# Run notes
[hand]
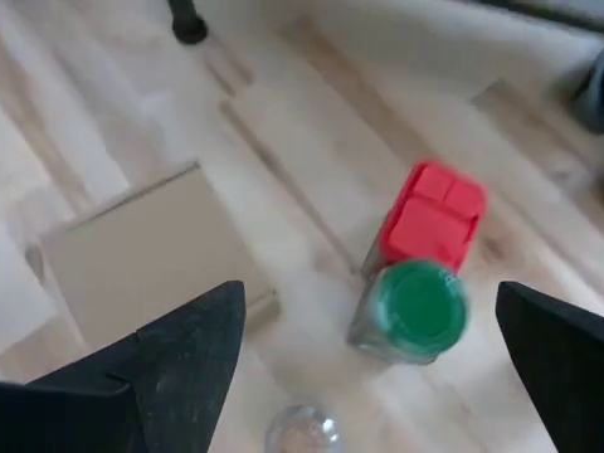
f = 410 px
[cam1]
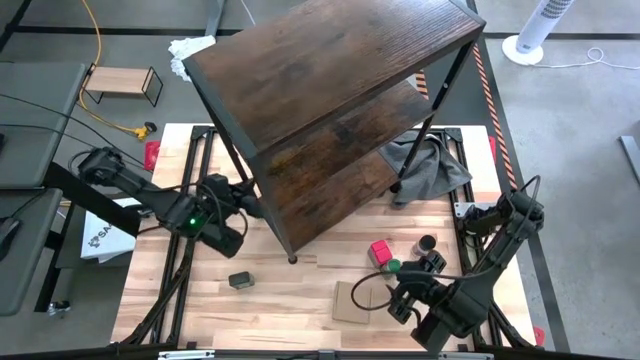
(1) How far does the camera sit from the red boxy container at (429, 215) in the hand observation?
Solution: 8.8 inches.
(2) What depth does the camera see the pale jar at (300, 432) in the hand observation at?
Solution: 8.4 inches, roughly.
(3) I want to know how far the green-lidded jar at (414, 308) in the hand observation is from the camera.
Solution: That's 7.2 inches.
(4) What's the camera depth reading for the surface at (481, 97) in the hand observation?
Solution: That's 13.6 inches.
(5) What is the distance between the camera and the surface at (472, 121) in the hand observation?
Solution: Roughly 13.3 inches.
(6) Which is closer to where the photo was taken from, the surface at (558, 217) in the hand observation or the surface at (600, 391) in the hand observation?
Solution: That's the surface at (600, 391) in the hand observation.
